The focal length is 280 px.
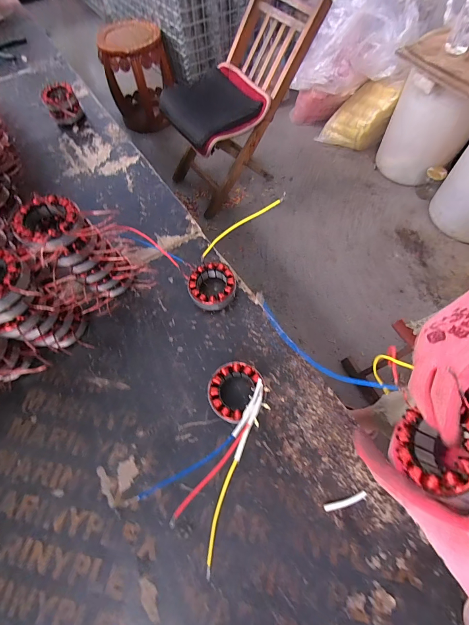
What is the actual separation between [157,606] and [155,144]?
1899 millimetres

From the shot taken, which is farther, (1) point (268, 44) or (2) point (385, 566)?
(1) point (268, 44)

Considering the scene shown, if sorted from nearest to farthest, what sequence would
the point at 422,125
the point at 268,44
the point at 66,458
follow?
the point at 66,458 < the point at 422,125 < the point at 268,44

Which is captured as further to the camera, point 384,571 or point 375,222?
point 375,222

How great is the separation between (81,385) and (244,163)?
3.665 ft

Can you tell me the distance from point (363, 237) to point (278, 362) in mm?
1022

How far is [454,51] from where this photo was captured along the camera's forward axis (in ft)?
3.167

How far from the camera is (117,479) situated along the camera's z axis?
420 millimetres

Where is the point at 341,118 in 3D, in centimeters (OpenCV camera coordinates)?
(53.6, -97.3, 142.6)

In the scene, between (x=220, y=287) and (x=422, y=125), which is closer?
(x=220, y=287)

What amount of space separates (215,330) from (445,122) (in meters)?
1.255

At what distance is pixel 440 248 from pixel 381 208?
30.8 cm

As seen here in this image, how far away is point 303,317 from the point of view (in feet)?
3.681

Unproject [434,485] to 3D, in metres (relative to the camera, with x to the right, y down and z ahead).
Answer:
(0.161, 0.140, 0.229)

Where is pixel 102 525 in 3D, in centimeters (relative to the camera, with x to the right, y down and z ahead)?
(-18.4, 29.7, 39.5)

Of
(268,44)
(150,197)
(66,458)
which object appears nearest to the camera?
(66,458)

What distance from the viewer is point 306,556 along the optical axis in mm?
369

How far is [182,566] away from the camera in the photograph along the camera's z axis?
0.370m

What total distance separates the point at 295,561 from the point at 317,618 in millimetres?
57

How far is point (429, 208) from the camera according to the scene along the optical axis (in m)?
1.258

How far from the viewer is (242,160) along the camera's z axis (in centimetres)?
120.1

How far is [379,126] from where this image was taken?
53.52 inches

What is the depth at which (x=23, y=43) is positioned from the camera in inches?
38.67
